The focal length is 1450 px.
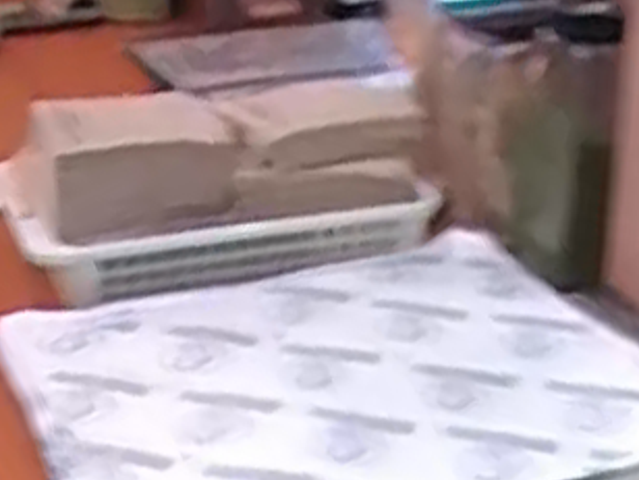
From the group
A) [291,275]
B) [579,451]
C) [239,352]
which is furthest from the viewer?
[291,275]

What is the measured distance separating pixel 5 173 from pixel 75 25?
57.8cm

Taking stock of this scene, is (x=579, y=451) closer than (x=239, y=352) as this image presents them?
Yes

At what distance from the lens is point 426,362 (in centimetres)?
90.8

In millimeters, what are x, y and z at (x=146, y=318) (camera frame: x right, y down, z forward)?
(-114, 52, 957)

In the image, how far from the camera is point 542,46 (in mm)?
1039

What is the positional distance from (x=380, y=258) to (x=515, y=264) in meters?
0.097

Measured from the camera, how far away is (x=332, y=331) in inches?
37.03

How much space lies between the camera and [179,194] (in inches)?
39.87

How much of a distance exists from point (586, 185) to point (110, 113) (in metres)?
0.348

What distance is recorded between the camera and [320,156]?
3.464 ft

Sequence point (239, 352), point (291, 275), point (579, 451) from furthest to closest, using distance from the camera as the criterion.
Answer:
point (291, 275)
point (239, 352)
point (579, 451)

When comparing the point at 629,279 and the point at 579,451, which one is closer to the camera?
the point at 579,451

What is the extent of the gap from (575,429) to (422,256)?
24.7 cm

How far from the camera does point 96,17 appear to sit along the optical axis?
1710mm

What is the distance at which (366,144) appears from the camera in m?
1.069

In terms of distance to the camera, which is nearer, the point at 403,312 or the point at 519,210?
the point at 403,312

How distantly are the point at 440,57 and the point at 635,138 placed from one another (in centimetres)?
18.3

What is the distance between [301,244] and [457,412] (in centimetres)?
23.2

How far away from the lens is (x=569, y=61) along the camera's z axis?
3.208 feet

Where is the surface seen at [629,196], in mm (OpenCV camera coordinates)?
(210, -29, 976)

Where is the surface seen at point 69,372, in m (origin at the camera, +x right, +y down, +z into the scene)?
(-0.154, 0.082, 0.898)

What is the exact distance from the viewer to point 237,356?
90.9 centimetres
